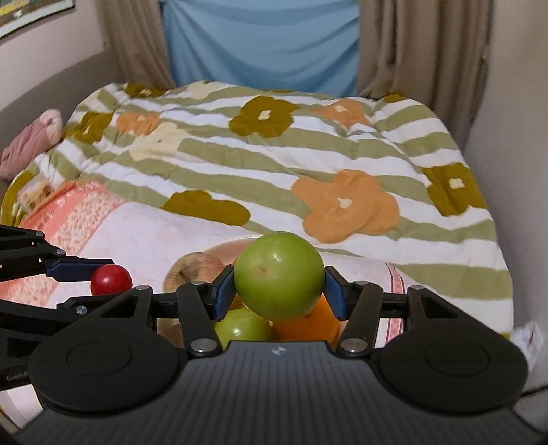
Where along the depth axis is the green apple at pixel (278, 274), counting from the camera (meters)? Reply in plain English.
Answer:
Somewhere near 0.118 meters.
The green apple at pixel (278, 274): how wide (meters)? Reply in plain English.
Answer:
About 0.046 meters, judging by the image.
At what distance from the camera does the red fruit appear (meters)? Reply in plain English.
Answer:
0.145 meters or so.
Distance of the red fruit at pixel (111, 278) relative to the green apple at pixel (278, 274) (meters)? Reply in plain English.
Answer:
It comes to 0.119 meters.
